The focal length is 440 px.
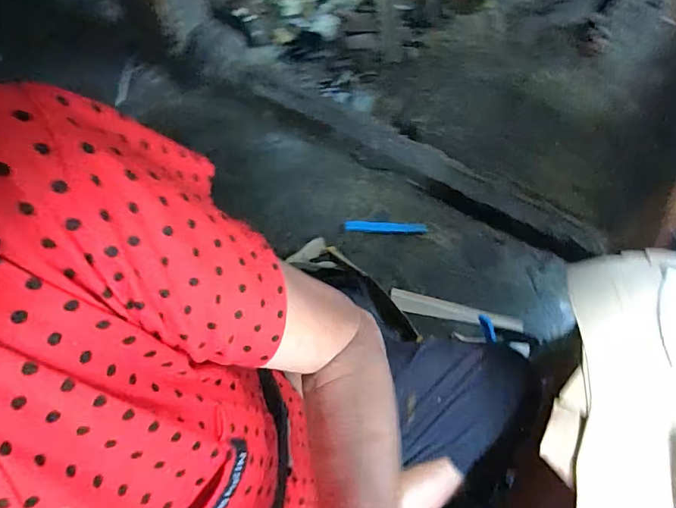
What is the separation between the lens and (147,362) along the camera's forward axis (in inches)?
8.00

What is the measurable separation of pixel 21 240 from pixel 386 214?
1.02 m

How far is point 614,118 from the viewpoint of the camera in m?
1.32

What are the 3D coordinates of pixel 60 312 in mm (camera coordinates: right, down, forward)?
(-97, 20, 171)

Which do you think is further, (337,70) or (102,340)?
(337,70)

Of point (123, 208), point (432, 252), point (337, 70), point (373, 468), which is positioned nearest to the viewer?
point (123, 208)

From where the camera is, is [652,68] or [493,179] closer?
[493,179]

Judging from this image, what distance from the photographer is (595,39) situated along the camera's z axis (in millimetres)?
1526

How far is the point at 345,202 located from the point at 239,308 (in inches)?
38.02

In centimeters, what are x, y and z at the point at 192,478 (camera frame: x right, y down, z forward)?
(-6.7, 10.6, 22.7)

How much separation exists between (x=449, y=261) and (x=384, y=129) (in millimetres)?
390

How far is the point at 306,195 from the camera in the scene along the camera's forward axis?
119.6 centimetres

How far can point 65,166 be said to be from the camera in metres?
0.17

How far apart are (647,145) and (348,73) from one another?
3.295ft

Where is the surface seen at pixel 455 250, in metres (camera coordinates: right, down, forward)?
(0.300, -0.010, 1.091)

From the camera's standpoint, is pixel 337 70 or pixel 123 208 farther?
pixel 337 70

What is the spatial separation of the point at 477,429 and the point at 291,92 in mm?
1057

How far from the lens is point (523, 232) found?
1085 millimetres

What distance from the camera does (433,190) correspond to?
3.735 ft

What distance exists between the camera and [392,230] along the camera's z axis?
1113 millimetres

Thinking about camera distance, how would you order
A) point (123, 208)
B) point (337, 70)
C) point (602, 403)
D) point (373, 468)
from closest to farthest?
point (123, 208) → point (373, 468) → point (602, 403) → point (337, 70)

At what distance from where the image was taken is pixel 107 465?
0.20 metres

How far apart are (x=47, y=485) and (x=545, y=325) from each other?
969 millimetres
